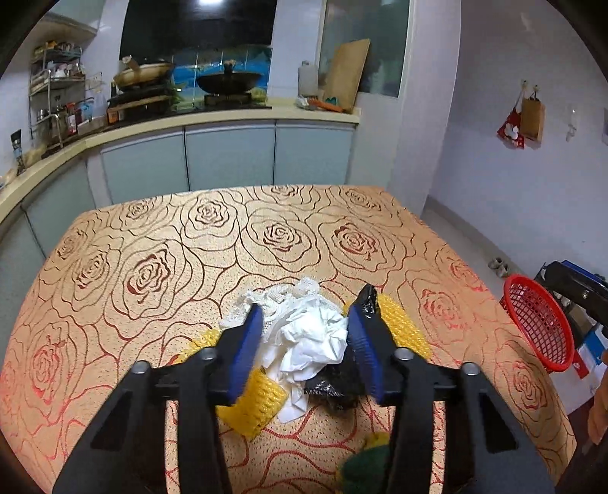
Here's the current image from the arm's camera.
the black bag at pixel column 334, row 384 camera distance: 12 centimeters
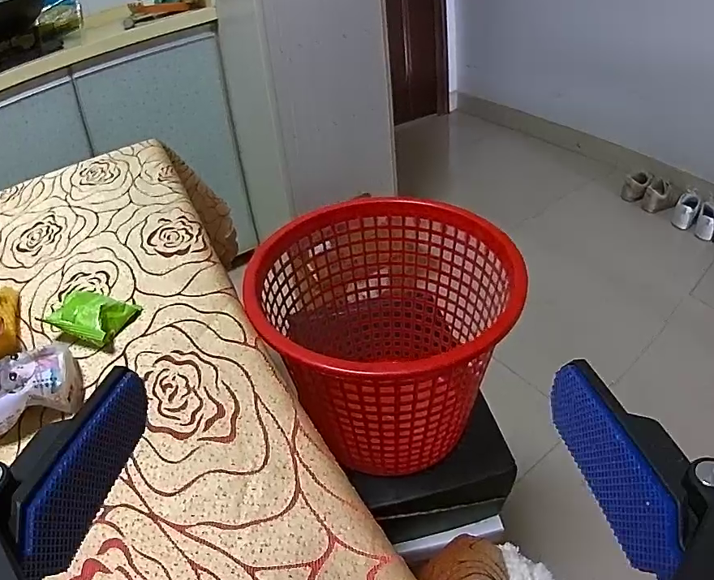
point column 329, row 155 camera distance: 117 centimeters
